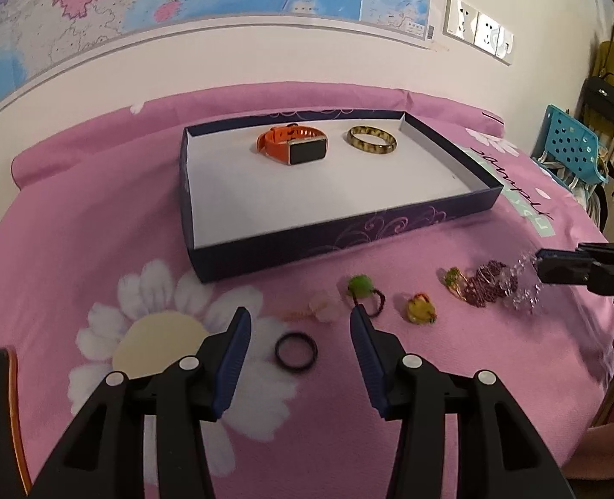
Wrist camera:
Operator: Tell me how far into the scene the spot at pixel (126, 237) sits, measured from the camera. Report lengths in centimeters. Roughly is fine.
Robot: It's 17 cm away.
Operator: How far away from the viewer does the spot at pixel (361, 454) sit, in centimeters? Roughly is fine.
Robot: Somewhere near 9 cm.
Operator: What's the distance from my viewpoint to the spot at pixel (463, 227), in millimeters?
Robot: Looks like 210 mm.
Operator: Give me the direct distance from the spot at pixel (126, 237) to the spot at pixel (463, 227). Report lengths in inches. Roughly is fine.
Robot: approx 11 in
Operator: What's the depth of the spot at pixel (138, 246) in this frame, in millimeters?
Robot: About 163 mm.
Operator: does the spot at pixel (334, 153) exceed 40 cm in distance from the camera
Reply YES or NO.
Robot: NO.
